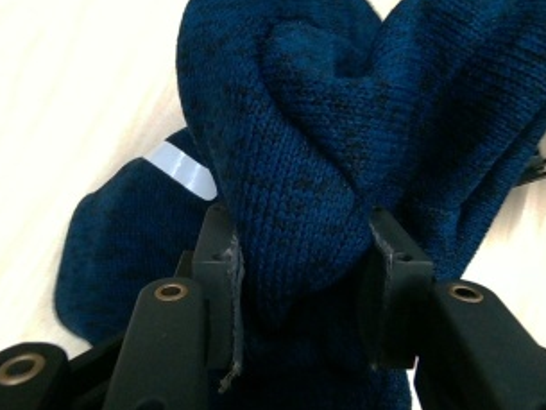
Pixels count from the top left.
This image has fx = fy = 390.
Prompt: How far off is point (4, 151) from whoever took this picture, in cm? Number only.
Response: 19.7

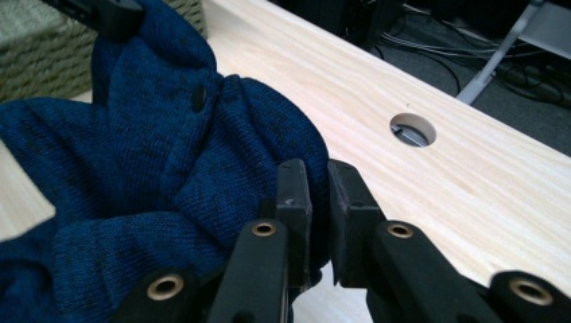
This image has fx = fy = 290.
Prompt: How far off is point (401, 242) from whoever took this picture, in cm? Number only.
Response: 6.3

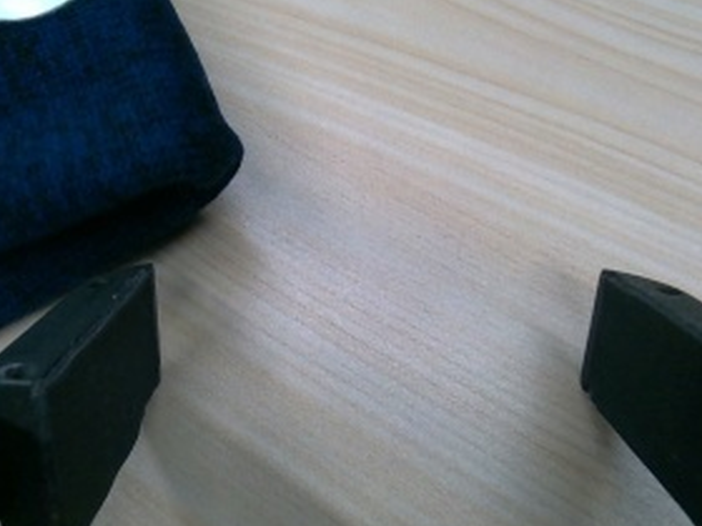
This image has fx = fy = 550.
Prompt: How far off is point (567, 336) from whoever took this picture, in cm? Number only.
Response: 11.0

